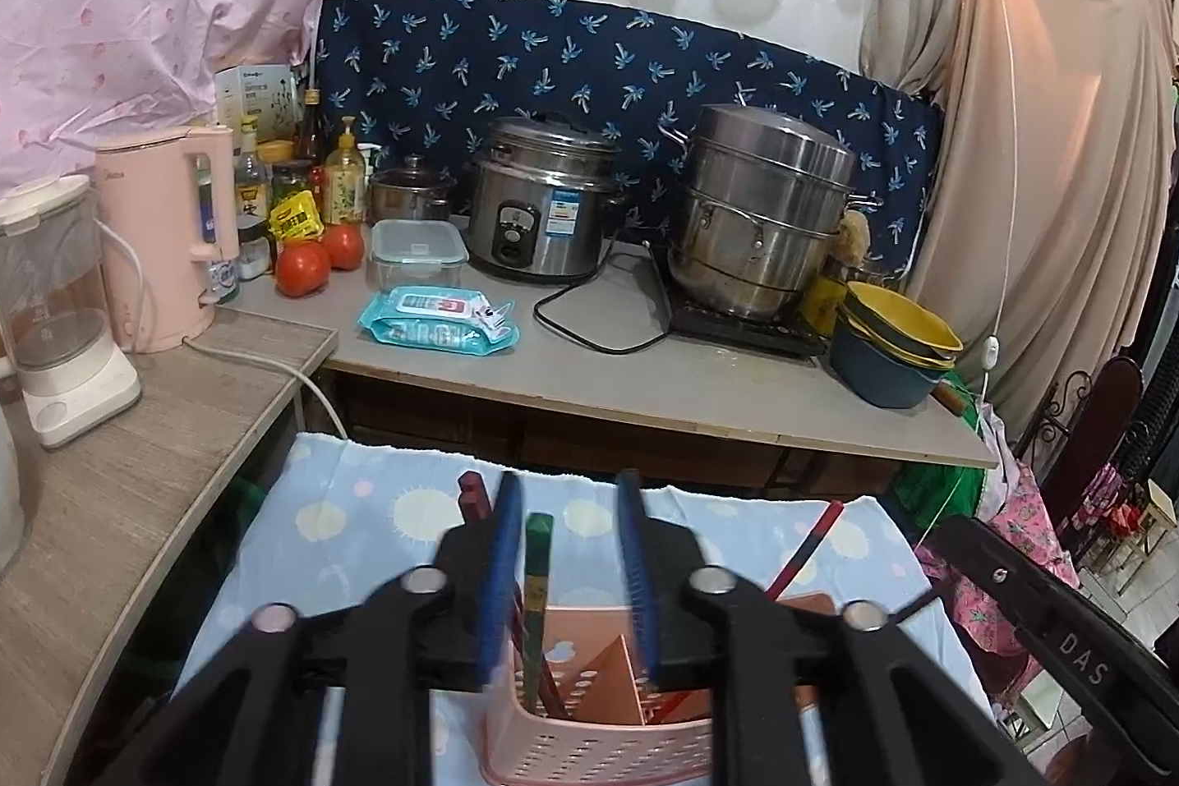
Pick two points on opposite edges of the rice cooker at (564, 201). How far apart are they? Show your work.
Physical size ≈ 25.5 cm
Endpoints: (474, 190), (621, 208)
Size in the image = √((621 - 474)² + (208 - 190)²) = 148 px
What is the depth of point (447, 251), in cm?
74.3
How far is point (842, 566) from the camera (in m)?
0.445
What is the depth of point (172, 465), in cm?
32.9
